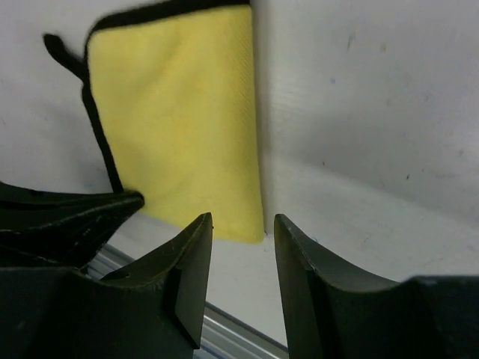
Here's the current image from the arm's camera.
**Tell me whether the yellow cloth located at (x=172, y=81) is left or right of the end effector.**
left

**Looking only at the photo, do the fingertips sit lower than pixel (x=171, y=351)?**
no

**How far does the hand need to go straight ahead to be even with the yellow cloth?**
8.2 centimetres

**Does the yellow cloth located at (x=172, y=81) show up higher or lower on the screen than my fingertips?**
higher

